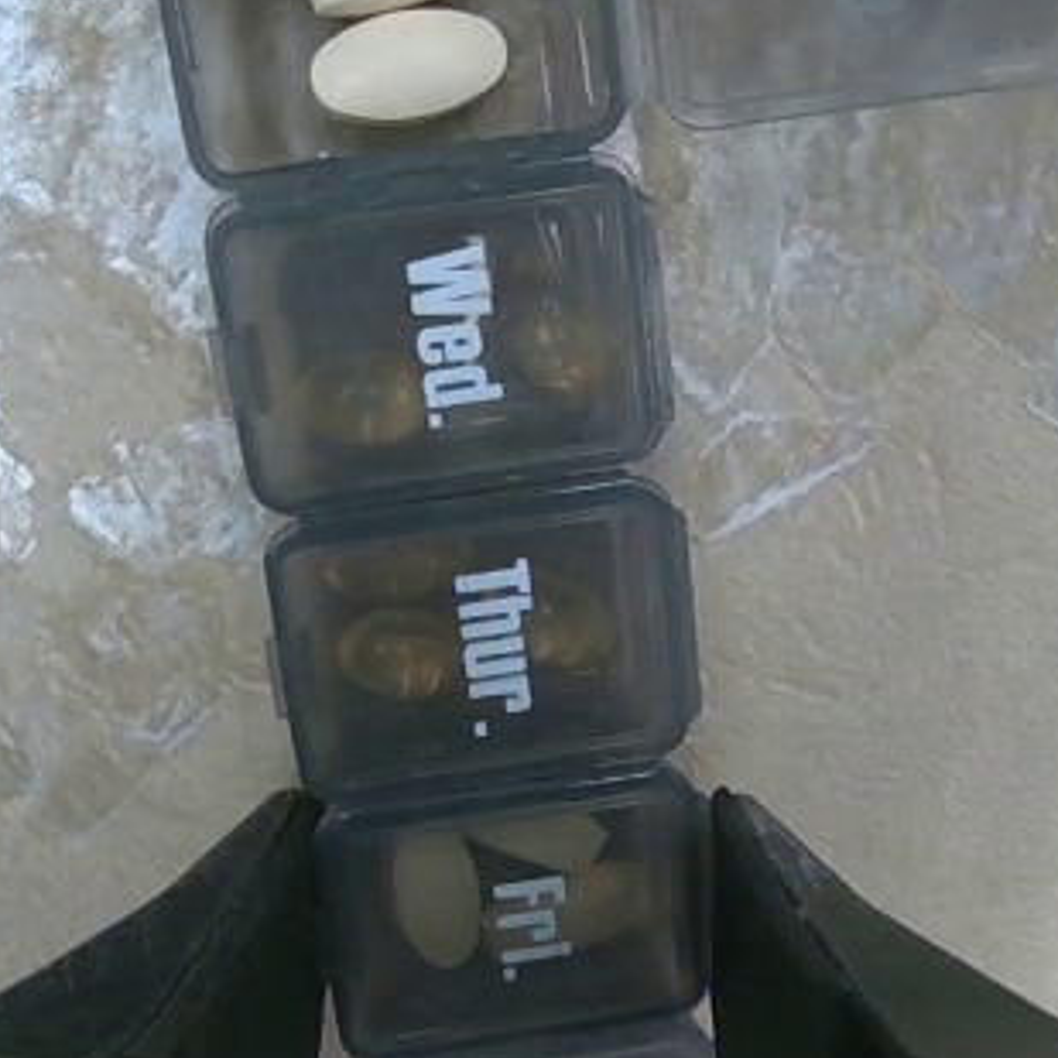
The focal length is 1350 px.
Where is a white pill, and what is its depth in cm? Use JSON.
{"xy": [405, 66], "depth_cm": 11.4}
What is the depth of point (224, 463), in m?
0.142
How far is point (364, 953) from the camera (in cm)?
13.2
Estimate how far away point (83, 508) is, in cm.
14.1
